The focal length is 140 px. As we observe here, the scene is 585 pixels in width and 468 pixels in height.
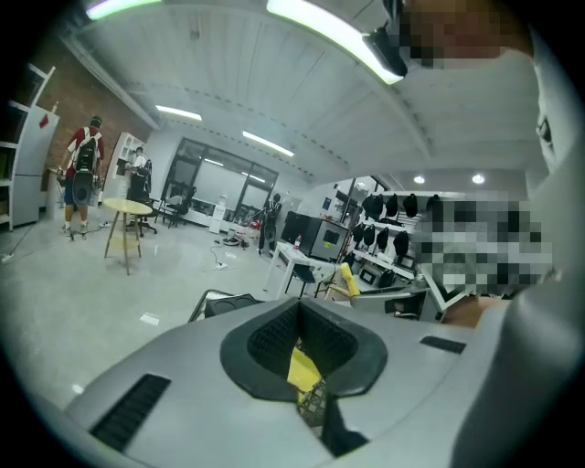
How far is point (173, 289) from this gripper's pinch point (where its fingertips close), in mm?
1815

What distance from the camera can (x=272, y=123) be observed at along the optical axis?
2411 millimetres

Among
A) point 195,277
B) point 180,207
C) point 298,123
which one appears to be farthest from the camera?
point 180,207

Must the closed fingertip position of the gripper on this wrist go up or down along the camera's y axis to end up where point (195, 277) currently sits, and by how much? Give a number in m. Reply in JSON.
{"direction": "down", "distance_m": 0.545}

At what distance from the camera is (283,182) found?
458.7 centimetres

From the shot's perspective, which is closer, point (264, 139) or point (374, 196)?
point (374, 196)

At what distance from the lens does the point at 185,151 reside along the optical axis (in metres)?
3.366

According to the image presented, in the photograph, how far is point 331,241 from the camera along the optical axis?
1.621 metres

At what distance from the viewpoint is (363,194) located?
625.7 centimetres

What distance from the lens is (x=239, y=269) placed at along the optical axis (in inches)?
88.72

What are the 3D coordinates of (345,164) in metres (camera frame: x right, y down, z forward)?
(1.241, -1.670, 3.113)

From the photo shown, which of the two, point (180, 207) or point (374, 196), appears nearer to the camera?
point (374, 196)

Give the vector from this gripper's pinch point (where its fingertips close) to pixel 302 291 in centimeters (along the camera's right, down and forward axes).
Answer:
(9.0, 74.8, 167.9)

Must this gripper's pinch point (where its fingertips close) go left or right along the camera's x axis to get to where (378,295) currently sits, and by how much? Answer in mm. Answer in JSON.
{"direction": "right", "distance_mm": 125}

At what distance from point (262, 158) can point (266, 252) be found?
3.029 m

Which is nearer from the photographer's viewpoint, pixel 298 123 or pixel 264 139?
pixel 298 123

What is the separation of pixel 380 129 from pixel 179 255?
12.138ft

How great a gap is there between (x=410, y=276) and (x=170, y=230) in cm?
424.0

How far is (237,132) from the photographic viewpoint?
3061mm

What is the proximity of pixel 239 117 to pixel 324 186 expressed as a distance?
3.730m

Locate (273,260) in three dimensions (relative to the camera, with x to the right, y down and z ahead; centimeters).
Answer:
(-29.3, 38.7, 188.2)

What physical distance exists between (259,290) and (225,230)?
9.401ft

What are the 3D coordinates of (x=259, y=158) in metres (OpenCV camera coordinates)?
(-1.164, -2.407, 4.115)

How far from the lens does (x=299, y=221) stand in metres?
1.961

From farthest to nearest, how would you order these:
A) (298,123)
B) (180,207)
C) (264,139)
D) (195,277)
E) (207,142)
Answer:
(207,142), (180,207), (264,139), (298,123), (195,277)

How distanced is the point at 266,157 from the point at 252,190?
1.186 m

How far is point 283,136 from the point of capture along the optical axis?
2.809 meters
